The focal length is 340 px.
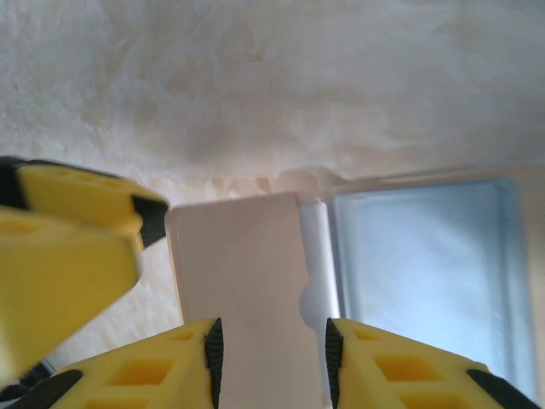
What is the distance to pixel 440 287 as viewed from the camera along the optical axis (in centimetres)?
13.9

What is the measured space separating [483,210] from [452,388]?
0.09 meters

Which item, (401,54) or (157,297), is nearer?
(401,54)

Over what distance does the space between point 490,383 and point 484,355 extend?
90 millimetres

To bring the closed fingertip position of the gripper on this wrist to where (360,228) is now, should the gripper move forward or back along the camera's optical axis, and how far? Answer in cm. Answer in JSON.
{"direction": "forward", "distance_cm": 6.4}

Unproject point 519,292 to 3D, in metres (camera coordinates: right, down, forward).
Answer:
(0.092, 0.031, 0.123)

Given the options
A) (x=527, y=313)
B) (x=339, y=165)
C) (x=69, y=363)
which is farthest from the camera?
(x=69, y=363)

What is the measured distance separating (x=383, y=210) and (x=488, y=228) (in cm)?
4.1

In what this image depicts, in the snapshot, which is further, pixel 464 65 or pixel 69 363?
pixel 69 363

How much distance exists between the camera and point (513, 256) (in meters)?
0.12

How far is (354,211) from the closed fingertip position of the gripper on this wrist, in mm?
83

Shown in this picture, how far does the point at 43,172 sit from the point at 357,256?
0.14 metres

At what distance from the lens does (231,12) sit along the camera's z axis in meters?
0.19

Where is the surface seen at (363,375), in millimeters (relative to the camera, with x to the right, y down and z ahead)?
(17, 31, 62)

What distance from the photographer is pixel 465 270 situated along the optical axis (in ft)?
0.44

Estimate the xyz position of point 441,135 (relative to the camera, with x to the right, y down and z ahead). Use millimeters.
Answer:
(68, -29, 134)

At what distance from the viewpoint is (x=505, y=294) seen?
126 mm

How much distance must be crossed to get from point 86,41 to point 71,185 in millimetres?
226

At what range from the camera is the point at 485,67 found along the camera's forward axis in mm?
123

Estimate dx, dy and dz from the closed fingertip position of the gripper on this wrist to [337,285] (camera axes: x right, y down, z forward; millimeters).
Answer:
(32, 3, 74)

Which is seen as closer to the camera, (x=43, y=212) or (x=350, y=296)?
(x=43, y=212)

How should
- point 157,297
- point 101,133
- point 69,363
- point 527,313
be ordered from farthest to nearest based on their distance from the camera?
1. point 69,363
2. point 101,133
3. point 157,297
4. point 527,313

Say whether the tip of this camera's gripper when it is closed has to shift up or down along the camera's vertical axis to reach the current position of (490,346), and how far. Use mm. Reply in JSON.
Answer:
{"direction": "down", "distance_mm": 19}

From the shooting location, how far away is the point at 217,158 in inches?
8.23

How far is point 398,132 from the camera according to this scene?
0.14 meters

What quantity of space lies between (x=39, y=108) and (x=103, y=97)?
0.14 meters

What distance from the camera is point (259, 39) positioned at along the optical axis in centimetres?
18.2
